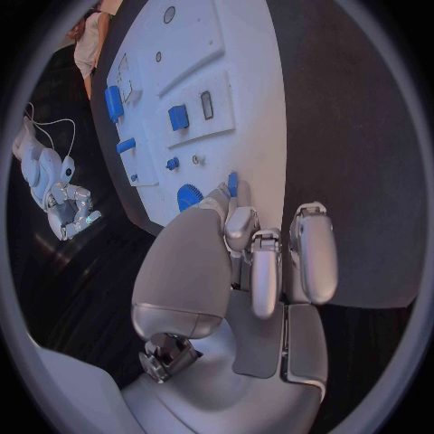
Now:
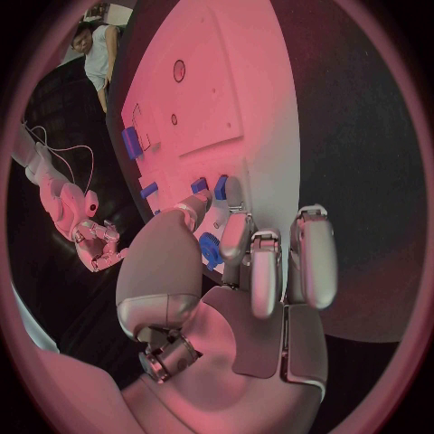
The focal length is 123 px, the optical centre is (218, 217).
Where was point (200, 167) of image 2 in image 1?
[180, 96]
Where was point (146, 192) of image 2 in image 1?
[121, 147]
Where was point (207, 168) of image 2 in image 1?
[187, 93]
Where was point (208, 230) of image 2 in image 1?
[186, 178]
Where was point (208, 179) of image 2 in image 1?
[187, 104]
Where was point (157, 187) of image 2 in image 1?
[135, 143]
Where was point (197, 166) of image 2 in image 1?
[177, 95]
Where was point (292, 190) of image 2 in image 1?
[278, 95]
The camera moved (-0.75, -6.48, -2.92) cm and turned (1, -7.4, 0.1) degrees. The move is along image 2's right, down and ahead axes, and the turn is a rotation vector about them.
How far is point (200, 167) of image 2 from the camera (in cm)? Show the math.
In image 1: (180, 96)
Lens distortion: too large to triangulate
Depth by eye ≈ 15.3 cm
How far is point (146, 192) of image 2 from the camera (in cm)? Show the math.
In image 1: (121, 147)
Lens distortion: too large to triangulate
Depth by eye ≈ 23.3 cm
